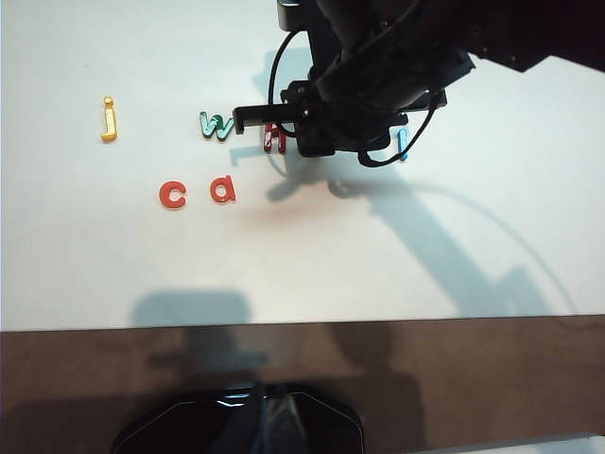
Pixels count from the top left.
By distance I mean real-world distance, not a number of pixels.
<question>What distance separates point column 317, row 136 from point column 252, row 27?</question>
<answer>Approximately 19.1 cm.</answer>
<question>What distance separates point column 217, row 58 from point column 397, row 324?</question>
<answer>Approximately 31.8 cm.</answer>
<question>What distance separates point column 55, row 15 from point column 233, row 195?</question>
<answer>Approximately 24.4 cm.</answer>
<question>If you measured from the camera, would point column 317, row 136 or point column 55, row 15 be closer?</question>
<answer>Point column 317, row 136.</answer>
